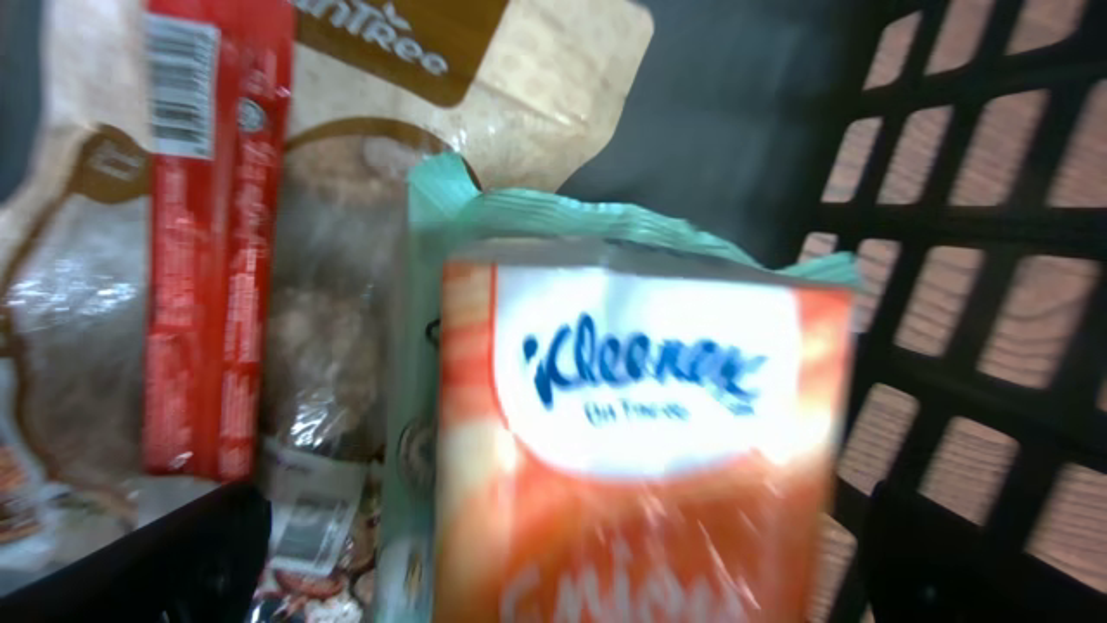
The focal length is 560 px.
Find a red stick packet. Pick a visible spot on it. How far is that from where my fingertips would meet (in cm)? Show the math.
Where the fingertips would meet: pixel (549, 511), depth ≈ 9.5 cm
Red stick packet: pixel (220, 42), depth ≈ 13.8 cm
Ahead = object depth − fingertip depth = 13.8 − 9.5 = 4.3 cm
Right of the fingertips ≈ -8.2 cm
Down from the fingertips ≈ -10.1 cm
Distance = √(ahead² + right² + down²) = √(4.3² + (-8.2)² + (-10.1)²) = 13.7 cm
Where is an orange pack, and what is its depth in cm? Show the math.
Pixel: (647, 364)
Opposite edges: (440, 428), (836, 438)
Span in the image = √((836 − 440)² + (438 − 428)²) = 396 px
Actual span ≈ 4.9 cm
Distance = focal length × actual span ÷ span in the image = 560 × 4.9 ÷ 396 = 6.9 cm
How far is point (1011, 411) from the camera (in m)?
0.11
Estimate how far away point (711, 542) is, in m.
0.07
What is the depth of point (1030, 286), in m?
0.11
